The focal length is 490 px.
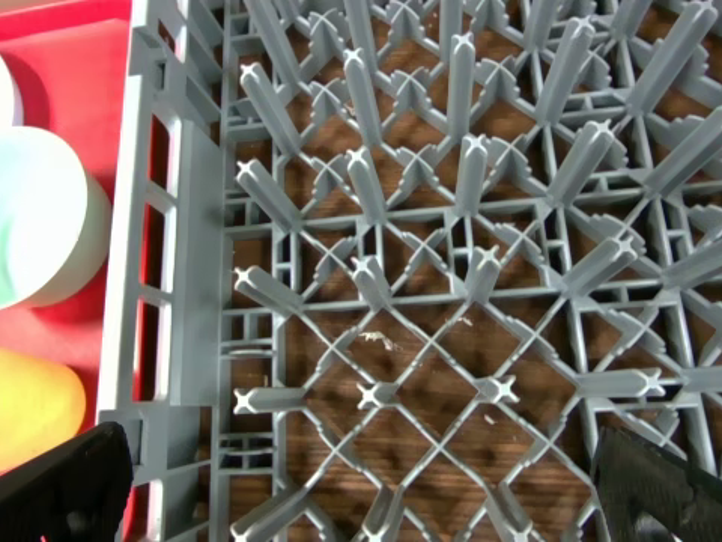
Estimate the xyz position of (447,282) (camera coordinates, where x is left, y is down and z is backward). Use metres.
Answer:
(-0.050, 0.006, -0.283)

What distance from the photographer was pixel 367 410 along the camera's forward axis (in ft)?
0.91

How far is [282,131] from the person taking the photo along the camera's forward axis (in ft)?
0.94

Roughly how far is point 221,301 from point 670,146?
10.97 inches

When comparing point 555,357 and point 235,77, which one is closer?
point 555,357

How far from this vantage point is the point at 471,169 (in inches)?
8.97

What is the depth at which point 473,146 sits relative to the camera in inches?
8.33

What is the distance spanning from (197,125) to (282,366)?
154mm

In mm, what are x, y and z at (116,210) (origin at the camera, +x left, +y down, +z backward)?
(113, -28, -225)

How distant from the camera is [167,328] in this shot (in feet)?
0.79

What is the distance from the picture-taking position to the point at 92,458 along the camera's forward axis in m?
0.08

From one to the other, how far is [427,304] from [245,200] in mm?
130

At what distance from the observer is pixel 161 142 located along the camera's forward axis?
0.28 metres

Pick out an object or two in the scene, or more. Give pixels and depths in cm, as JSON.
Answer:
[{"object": "mint bowl", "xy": [14, 219], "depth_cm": 34.0}]

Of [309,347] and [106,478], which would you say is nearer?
[106,478]

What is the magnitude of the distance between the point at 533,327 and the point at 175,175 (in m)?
0.21

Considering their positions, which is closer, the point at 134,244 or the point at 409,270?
the point at 134,244

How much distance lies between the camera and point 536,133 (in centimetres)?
29.3
